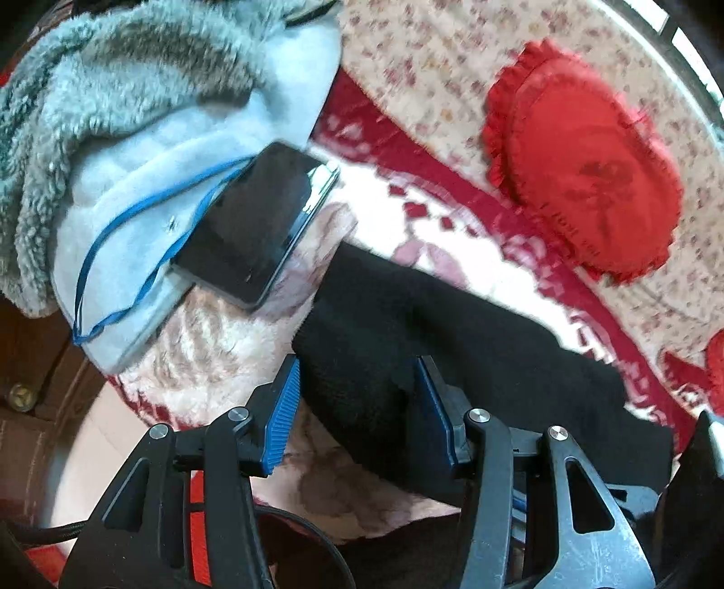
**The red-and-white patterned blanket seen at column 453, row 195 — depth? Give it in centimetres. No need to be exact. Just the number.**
28

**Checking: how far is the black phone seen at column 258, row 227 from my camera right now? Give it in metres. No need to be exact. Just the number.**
0.19

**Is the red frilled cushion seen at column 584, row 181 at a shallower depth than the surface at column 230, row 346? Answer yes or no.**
No

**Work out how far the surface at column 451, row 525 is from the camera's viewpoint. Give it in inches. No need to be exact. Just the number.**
6

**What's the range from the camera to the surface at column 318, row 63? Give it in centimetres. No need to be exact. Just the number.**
24

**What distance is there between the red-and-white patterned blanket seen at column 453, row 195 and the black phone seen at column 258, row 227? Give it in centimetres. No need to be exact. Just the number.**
21

